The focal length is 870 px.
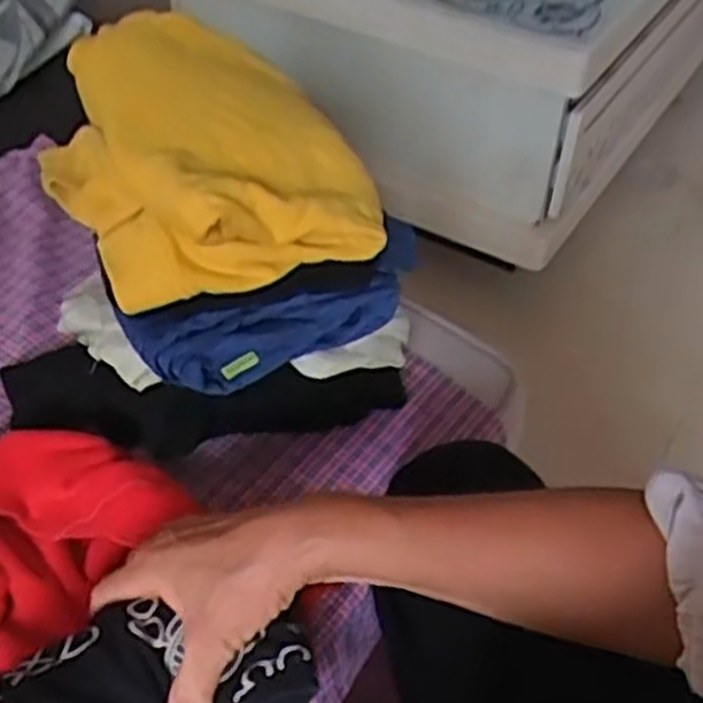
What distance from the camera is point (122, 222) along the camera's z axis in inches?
21.33

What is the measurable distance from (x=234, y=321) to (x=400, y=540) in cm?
21.6

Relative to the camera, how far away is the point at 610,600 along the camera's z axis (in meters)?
0.389

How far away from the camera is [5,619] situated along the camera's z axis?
51.9 cm

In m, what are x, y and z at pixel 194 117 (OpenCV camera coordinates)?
(-0.099, -0.148, 0.557)

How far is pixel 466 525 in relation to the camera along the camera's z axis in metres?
0.408

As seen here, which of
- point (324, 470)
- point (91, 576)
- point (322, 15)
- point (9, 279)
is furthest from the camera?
point (322, 15)

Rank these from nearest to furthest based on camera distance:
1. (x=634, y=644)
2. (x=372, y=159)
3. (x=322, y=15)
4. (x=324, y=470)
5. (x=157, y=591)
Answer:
(x=634, y=644) < (x=157, y=591) < (x=324, y=470) < (x=322, y=15) < (x=372, y=159)

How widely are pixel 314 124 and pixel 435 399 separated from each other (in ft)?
0.780

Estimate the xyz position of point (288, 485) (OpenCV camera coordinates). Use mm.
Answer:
(-45, 96, 622)

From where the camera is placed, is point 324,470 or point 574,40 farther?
point 574,40

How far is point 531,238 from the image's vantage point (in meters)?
1.286

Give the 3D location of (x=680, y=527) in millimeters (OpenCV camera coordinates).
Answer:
(141, 76, 368)

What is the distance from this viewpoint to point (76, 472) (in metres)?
0.562

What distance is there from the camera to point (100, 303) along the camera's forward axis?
1.983 feet

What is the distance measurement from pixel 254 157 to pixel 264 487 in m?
0.231

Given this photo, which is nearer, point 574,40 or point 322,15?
point 574,40

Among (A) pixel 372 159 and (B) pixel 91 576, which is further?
(A) pixel 372 159

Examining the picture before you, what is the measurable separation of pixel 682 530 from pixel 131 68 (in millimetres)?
440

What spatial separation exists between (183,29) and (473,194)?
0.760m

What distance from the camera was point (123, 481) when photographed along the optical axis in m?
0.552

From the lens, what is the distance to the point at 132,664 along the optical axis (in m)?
0.432

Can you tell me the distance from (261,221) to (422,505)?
0.641 feet
